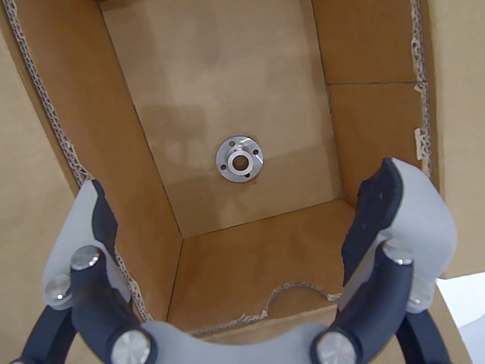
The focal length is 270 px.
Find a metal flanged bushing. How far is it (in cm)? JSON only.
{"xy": [239, 158], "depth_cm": 32.0}
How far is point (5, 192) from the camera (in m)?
0.153
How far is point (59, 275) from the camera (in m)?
0.081
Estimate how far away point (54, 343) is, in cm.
7.2
